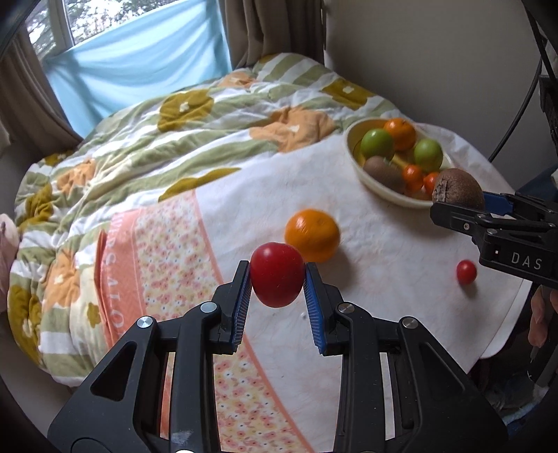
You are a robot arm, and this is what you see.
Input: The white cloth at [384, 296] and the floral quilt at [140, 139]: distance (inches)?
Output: 35.5 in.
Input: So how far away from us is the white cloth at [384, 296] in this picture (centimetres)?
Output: 19.8 cm.
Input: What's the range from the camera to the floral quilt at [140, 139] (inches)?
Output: 26.9 in.
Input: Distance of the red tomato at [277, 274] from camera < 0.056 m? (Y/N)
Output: N.
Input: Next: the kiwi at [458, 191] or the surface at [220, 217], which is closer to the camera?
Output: The kiwi at [458, 191].
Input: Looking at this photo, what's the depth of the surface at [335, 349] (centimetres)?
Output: 6.3 cm.
